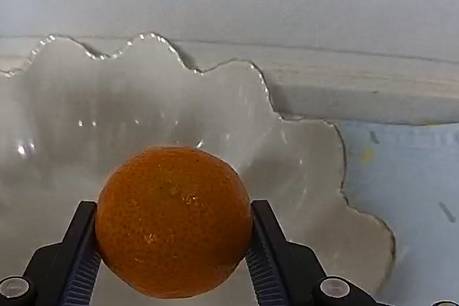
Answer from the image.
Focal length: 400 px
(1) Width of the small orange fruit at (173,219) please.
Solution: ~4.1 cm
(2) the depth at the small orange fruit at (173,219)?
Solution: ~9.7 cm
